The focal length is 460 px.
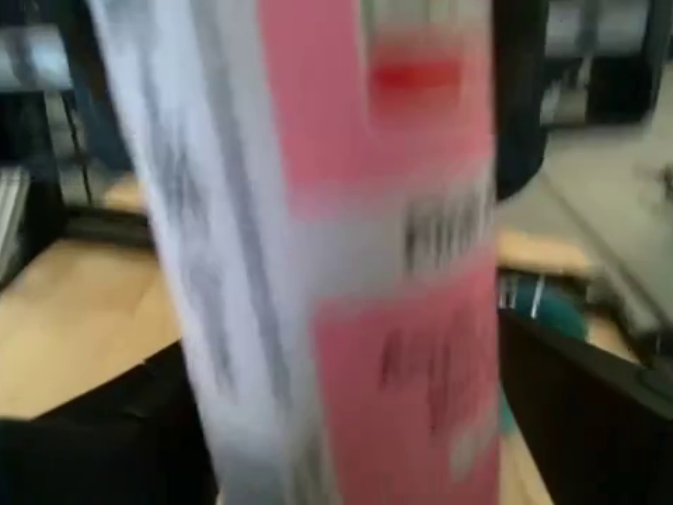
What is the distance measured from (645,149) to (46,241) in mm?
4759

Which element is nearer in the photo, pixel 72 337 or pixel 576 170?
pixel 72 337

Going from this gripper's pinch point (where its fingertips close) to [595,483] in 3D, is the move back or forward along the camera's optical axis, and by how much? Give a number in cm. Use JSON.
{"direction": "back", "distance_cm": 3.7}

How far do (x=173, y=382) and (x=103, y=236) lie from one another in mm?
562

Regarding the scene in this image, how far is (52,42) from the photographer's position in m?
0.114

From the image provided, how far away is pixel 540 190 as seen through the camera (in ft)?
10.096

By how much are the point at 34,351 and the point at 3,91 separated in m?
0.382

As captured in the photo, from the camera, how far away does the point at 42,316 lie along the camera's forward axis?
1.480ft

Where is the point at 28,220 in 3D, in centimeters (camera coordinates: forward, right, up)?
(52.3, -35.7, 3.7)

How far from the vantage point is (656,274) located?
2.378m

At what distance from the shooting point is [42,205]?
20.92 inches

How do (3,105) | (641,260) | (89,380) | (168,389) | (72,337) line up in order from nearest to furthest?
(168,389) < (3,105) < (89,380) < (72,337) < (641,260)

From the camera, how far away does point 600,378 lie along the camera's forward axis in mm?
71

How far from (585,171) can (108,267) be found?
3.696 m

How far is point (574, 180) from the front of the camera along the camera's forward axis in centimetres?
329.4

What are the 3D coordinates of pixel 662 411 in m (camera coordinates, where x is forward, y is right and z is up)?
(0.061, 0.044, -0.021)

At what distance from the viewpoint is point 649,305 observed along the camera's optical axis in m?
2.121

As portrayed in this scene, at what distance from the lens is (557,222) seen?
106.73 inches

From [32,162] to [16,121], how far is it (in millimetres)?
11

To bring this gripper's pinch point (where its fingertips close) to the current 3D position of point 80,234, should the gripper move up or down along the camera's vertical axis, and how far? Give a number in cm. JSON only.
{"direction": "up", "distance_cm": 3.9}

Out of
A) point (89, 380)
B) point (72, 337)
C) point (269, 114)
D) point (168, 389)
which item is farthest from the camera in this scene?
point (72, 337)

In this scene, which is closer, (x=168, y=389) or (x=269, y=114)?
(x=269, y=114)

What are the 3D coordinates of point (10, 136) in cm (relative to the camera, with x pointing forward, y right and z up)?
(11.7, -8.5, 3.0)

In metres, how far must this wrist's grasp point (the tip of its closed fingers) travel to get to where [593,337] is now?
0.540

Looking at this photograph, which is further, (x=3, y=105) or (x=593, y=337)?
(x=593, y=337)

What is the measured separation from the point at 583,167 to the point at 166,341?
380.6cm

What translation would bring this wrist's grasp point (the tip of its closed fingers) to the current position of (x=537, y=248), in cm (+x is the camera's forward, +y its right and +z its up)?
(59.7, 30.3, 2.3)
